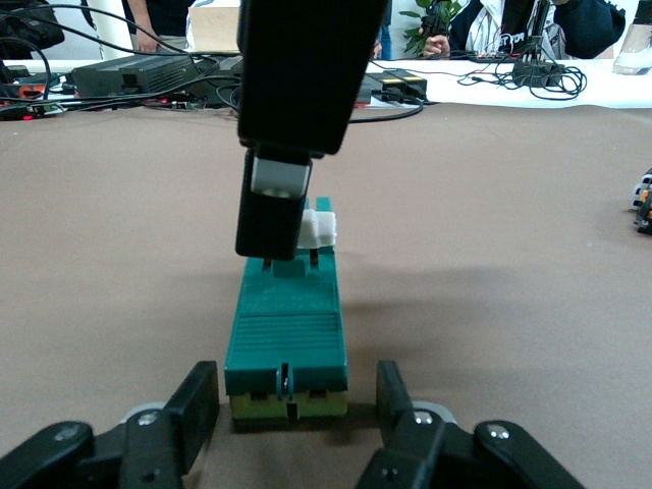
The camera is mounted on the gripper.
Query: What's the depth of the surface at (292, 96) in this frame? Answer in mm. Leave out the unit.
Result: 117
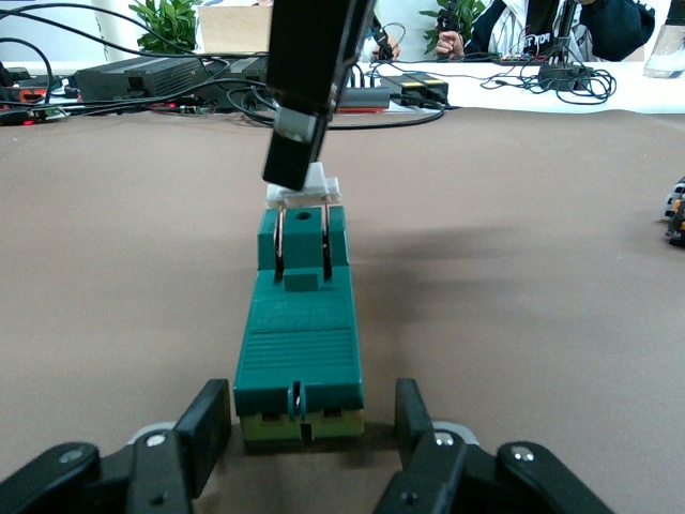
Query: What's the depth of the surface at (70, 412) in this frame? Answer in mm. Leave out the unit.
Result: 162
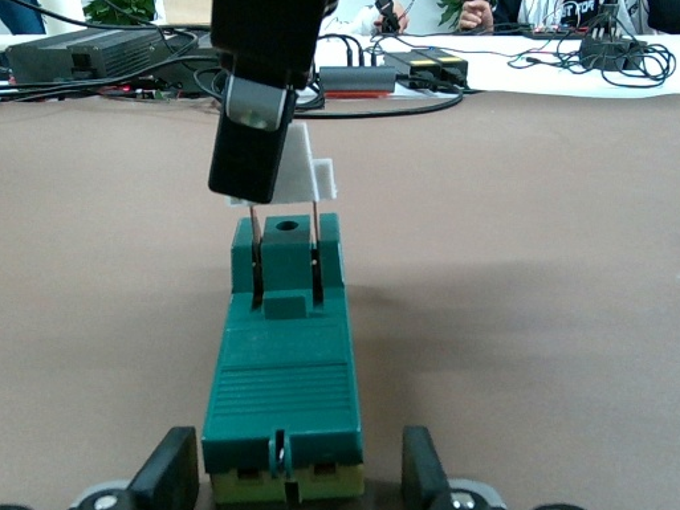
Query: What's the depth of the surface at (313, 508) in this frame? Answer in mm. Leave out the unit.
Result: 146
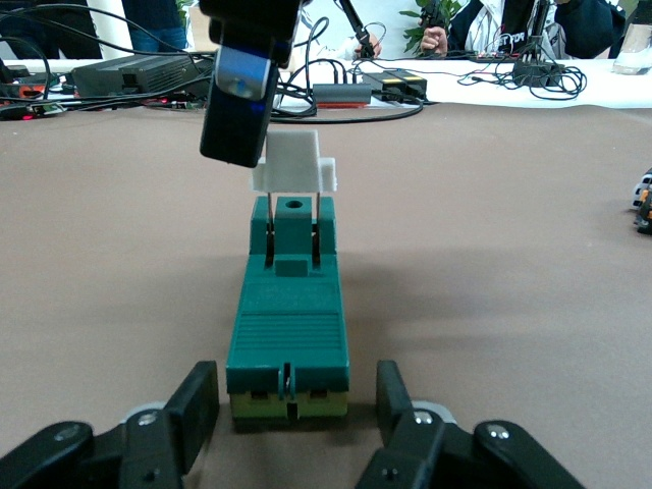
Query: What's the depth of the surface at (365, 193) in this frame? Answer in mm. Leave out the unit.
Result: 333
